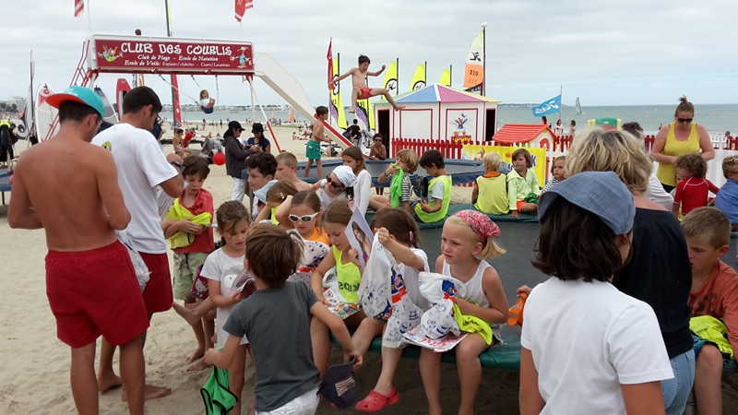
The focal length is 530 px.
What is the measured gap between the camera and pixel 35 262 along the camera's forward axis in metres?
6.76

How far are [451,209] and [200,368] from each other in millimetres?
3735

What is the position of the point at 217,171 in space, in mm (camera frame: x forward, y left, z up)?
(15961, 4531, 1060)

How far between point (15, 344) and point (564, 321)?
4.58 metres

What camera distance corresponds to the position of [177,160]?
4.55 metres

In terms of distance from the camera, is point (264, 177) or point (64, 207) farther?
point (264, 177)

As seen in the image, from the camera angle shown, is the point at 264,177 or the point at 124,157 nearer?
the point at 124,157

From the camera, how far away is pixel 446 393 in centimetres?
339

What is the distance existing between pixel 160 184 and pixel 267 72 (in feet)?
32.3

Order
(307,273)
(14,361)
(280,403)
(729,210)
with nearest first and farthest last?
1. (280,403)
2. (307,273)
3. (14,361)
4. (729,210)

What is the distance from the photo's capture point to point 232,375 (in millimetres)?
2914

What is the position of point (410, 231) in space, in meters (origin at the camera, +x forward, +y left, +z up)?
(2.79, -0.21, -0.12)

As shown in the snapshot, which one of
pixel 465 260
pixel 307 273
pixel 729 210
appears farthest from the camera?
pixel 729 210

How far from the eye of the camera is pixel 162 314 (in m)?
4.98

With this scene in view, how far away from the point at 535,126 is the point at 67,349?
10.2 meters

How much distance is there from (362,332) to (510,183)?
3.78m

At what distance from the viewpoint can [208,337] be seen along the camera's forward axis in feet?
12.5

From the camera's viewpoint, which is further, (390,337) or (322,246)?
(322,246)

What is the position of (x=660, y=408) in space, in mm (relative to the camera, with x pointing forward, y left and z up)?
(1219, -664, -457)

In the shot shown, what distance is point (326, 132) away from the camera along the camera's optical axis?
43.9 feet

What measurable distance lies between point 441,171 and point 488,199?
30.5 inches

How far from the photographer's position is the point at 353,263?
3.06 m

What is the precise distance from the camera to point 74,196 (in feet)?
8.18
